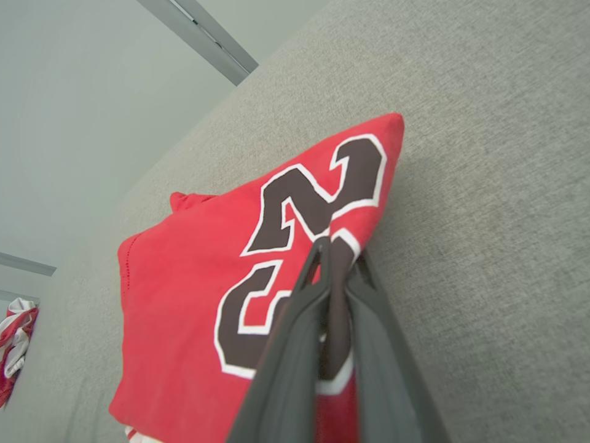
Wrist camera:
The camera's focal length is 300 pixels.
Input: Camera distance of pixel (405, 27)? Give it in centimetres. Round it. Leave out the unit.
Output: 20
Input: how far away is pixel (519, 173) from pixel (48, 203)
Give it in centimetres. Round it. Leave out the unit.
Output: 115
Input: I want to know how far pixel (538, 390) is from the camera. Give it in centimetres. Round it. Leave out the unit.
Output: 9
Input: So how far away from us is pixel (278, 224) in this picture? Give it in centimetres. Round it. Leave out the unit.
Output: 14
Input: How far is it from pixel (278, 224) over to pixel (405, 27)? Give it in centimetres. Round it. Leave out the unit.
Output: 17
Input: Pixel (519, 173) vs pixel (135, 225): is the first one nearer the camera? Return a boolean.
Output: True
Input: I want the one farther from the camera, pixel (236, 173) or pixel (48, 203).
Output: pixel (48, 203)
